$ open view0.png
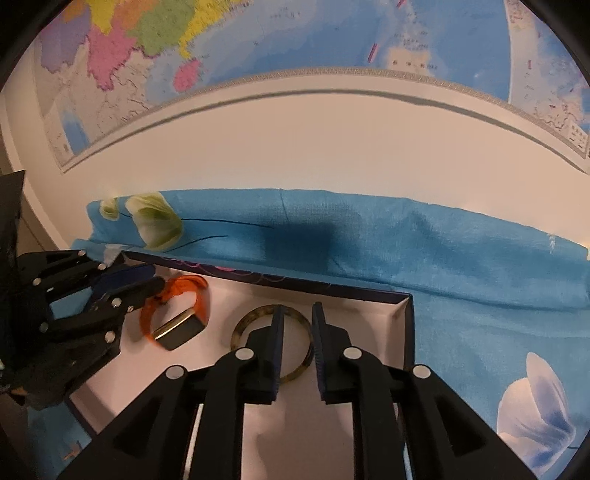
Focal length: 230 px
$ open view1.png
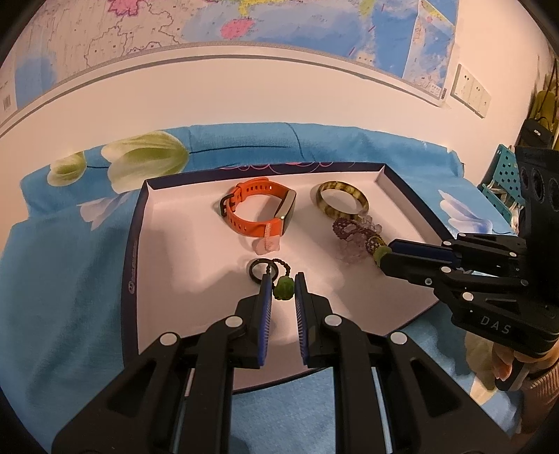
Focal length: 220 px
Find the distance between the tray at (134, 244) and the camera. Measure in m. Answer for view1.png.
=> 0.134
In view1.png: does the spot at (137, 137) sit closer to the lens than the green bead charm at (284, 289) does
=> No
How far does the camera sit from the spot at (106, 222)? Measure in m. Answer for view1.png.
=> 0.167
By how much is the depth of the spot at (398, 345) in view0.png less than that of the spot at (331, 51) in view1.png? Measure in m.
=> 0.079
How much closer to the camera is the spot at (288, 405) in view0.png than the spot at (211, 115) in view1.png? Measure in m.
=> 0.116
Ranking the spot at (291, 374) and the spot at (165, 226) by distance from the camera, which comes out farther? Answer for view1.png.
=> spot at (165, 226)
